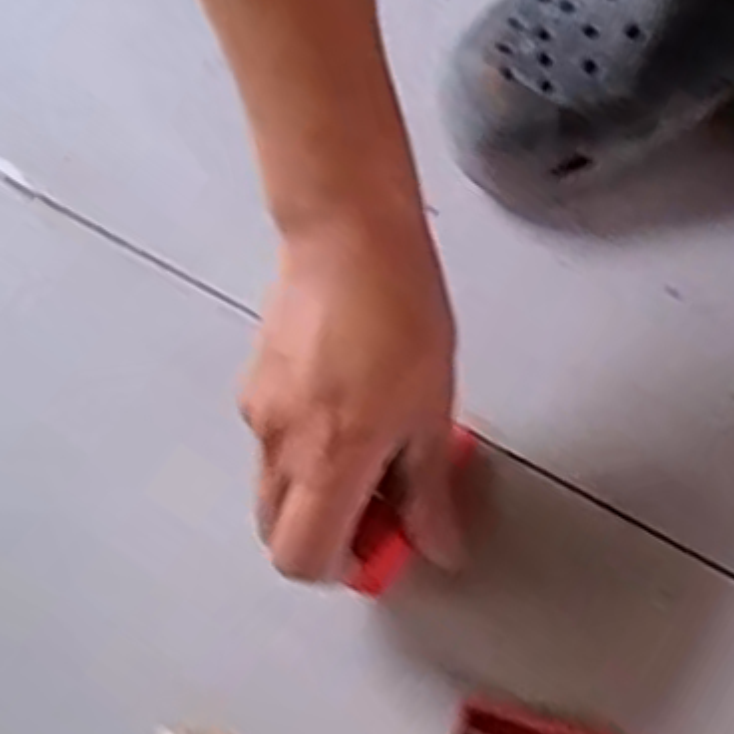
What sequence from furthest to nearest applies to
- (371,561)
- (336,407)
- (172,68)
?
1. (172,68)
2. (371,561)
3. (336,407)

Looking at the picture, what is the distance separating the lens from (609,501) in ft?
1.60

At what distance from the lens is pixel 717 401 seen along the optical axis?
0.50 meters

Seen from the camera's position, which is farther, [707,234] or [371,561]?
[707,234]

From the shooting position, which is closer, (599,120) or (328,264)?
(328,264)

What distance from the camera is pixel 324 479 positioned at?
39.7 centimetres

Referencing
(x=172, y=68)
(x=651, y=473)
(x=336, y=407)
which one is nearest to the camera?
(x=336, y=407)

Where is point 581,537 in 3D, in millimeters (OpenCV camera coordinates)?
(89, 70, 483)

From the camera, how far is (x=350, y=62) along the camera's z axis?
41.4 centimetres

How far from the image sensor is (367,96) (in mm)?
416

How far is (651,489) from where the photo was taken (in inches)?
19.28

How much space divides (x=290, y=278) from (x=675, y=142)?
0.729ft

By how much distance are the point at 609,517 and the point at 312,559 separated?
0.15 metres

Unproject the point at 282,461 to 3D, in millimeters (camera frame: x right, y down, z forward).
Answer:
(-29, 32, 408)

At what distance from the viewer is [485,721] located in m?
0.43

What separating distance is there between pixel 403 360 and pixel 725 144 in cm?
23.2

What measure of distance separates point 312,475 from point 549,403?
143 mm

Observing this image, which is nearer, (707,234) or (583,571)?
(583,571)

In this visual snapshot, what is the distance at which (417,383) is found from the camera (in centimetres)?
41.8

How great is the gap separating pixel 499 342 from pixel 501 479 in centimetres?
6.1

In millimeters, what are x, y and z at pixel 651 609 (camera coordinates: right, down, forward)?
(115, 98, 471)

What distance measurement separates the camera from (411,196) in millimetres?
422

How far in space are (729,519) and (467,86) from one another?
233 millimetres
